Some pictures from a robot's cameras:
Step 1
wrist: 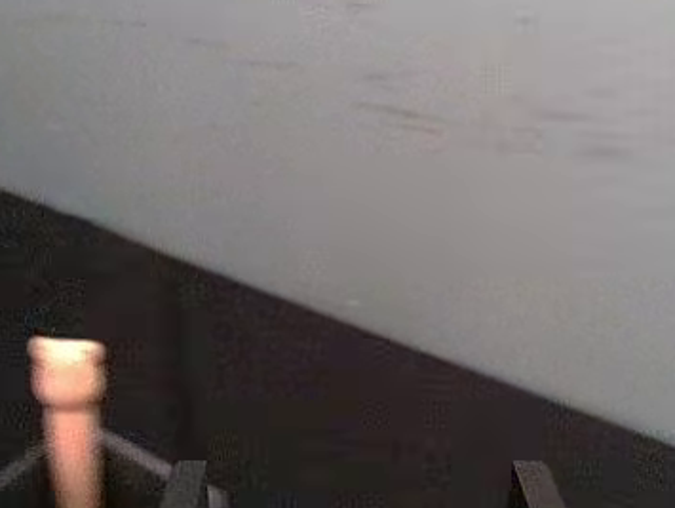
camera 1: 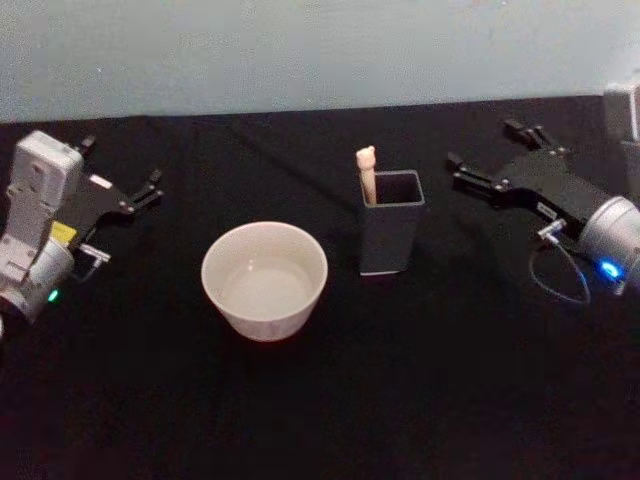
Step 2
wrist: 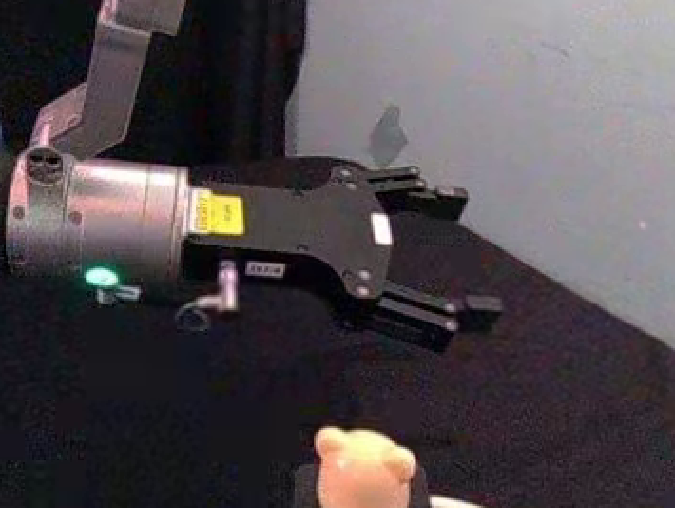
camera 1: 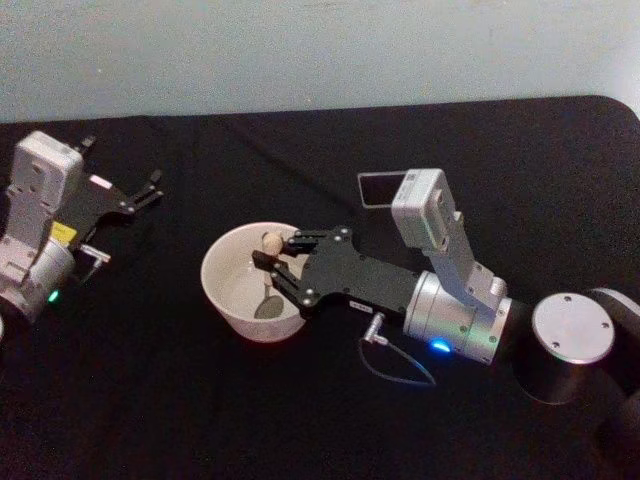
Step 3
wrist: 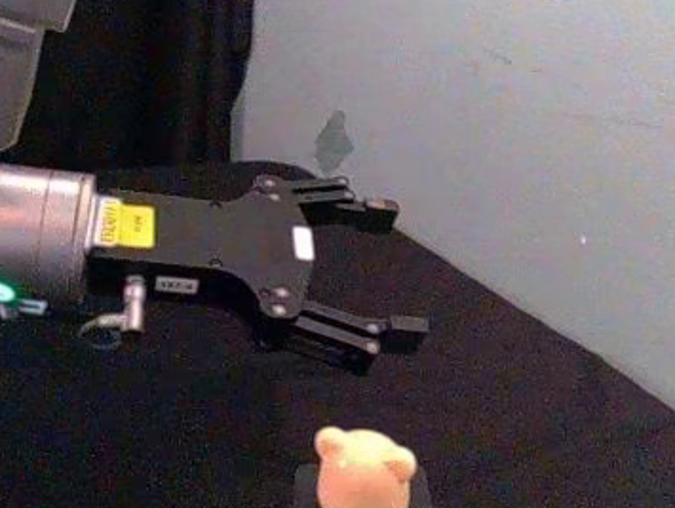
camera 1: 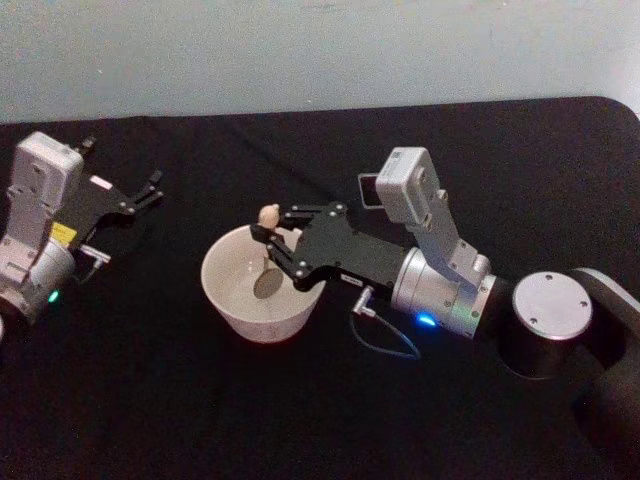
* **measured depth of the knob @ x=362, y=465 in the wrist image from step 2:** 13.9cm
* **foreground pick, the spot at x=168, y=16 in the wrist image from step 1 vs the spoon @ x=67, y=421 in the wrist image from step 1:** the spoon @ x=67, y=421 in the wrist image from step 1
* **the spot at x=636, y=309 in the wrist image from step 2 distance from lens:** 57.8cm
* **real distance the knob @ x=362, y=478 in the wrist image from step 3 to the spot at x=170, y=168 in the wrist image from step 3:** 68.6cm
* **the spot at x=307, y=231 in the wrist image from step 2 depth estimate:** 34.8cm
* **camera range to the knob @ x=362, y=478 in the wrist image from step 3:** 13.9cm
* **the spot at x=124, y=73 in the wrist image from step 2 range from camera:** 26.9cm
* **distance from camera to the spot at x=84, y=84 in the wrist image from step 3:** 90.4cm
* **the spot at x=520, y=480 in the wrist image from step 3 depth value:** 41.5cm
